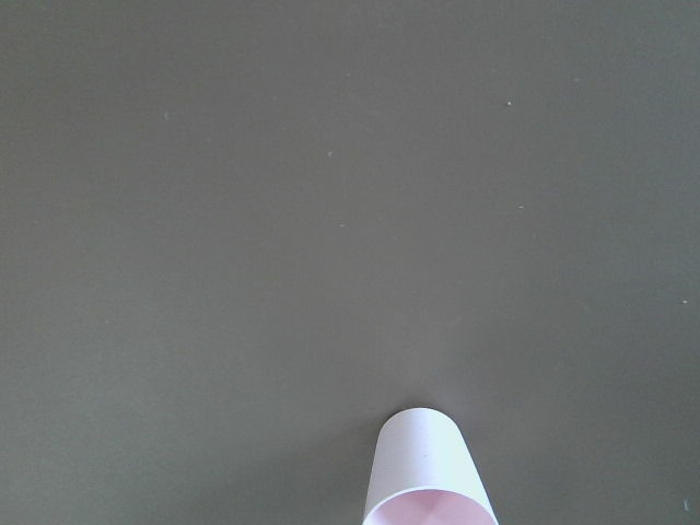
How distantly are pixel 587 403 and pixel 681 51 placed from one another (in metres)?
0.220

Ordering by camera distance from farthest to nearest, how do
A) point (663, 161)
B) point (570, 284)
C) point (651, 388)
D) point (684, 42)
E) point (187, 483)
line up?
point (187, 483), point (651, 388), point (570, 284), point (663, 161), point (684, 42)

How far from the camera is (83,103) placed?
289mm

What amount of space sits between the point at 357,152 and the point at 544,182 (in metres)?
0.109

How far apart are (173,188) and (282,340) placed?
11.8 cm

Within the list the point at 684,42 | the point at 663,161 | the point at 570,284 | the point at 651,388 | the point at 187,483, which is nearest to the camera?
the point at 684,42

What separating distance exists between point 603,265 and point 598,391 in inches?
3.55

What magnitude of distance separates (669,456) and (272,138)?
1.131 ft

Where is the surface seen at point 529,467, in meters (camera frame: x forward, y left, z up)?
(0.363, -0.128, -0.144)

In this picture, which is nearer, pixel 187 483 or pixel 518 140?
pixel 518 140

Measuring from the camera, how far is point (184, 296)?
32.9cm

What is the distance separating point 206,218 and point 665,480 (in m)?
0.367

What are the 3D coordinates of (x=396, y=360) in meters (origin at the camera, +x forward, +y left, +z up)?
(0.338, -0.030, -0.063)

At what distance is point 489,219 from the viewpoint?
0.991 feet

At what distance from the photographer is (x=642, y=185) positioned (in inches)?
11.45

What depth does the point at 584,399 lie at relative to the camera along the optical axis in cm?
34.2

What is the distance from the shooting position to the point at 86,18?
27.4cm

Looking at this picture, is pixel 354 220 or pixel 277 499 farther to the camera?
pixel 277 499

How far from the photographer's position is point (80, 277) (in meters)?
0.327

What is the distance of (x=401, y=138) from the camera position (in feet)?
0.945

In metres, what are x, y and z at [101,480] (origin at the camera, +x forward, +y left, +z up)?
(0.386, 0.190, -0.164)

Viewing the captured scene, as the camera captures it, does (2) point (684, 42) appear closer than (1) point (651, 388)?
Yes

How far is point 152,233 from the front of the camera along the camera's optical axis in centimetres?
31.4
